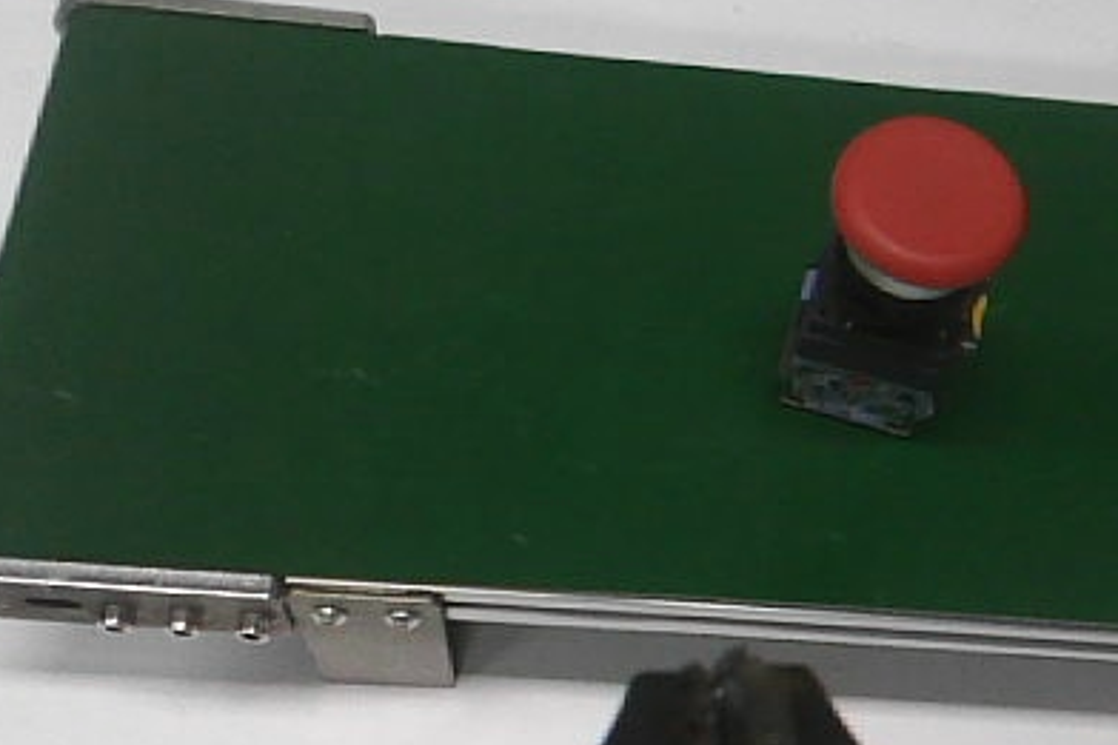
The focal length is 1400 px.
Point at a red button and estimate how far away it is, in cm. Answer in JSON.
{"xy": [928, 204], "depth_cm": 26.7}
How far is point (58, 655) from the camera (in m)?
0.356
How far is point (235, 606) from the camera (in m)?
0.299
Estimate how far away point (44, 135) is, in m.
0.341
